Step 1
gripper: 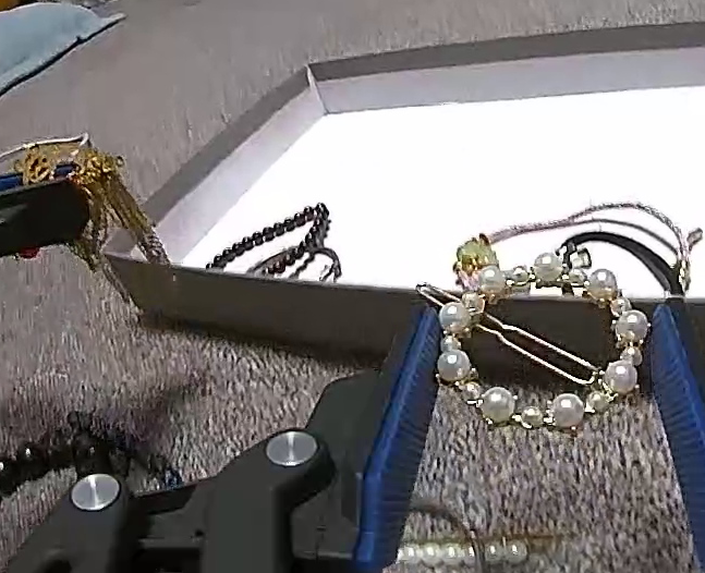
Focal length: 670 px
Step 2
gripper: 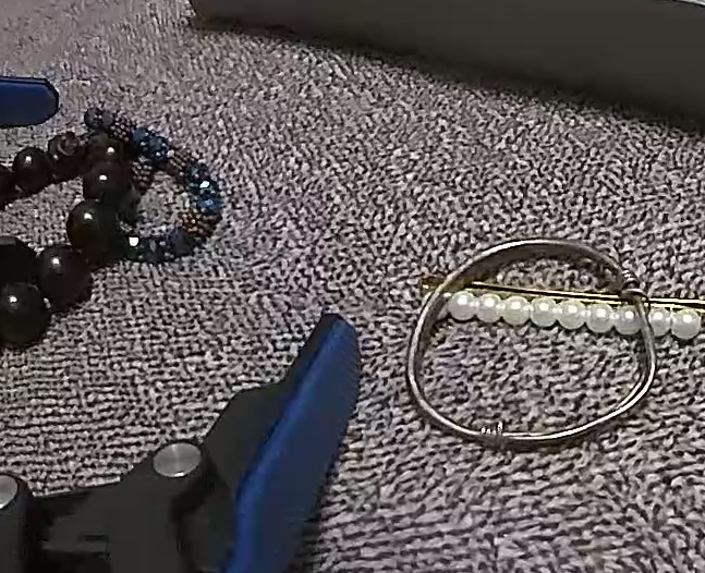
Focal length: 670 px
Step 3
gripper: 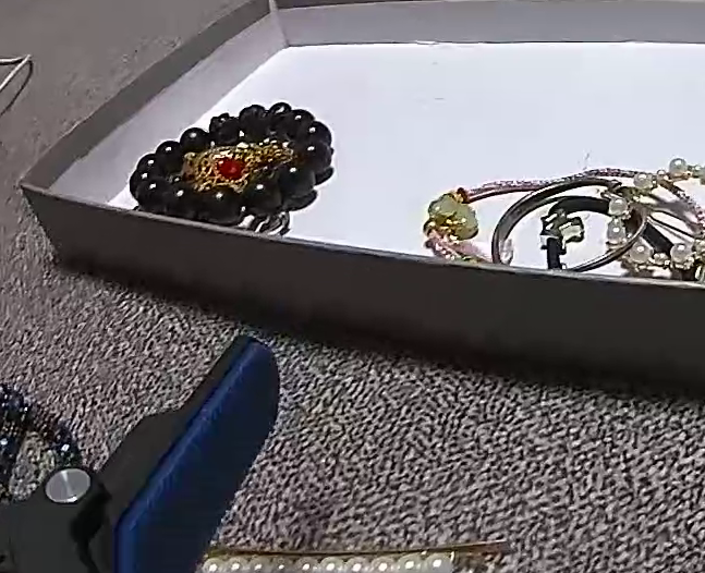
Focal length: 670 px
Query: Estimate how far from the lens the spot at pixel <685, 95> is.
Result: 23.4 cm.
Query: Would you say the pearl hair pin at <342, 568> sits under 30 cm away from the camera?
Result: Yes.
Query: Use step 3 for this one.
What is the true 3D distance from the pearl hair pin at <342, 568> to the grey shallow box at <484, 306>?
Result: 6.9 cm.
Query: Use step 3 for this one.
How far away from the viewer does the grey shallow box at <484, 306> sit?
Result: 15.7 cm.
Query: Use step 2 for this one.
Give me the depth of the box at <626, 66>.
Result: 15.1 cm.
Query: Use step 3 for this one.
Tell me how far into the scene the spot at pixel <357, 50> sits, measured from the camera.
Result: 34.2 cm.
